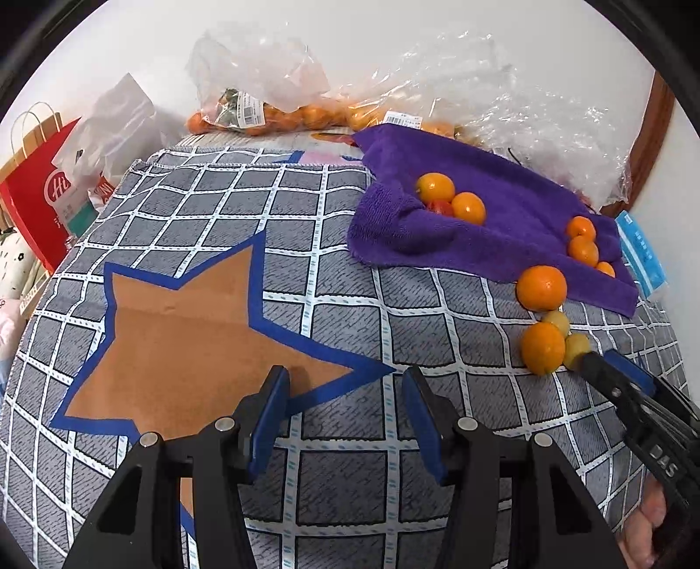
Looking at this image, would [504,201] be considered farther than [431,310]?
Yes

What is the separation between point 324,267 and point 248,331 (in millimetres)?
61

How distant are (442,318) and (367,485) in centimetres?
10.1

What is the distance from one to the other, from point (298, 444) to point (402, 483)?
48 mm

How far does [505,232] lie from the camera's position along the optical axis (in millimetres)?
220

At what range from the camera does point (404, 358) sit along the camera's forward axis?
0.436ft

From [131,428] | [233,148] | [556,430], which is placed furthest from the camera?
[233,148]

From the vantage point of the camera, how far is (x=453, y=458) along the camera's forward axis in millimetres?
66

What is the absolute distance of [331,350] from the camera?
13.1cm

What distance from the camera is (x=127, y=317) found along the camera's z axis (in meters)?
0.121

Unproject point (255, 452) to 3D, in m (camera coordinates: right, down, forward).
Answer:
(-0.026, 0.043, 0.067)

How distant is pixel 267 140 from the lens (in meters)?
0.279

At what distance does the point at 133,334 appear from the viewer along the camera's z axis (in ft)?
0.382

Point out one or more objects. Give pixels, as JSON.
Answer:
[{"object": "red paper bag", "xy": [40, 175]}]

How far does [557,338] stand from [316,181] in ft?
0.751

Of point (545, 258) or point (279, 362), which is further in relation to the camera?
point (545, 258)

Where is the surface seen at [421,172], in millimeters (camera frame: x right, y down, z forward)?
(81, -142, 256)

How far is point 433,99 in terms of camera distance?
0.296m
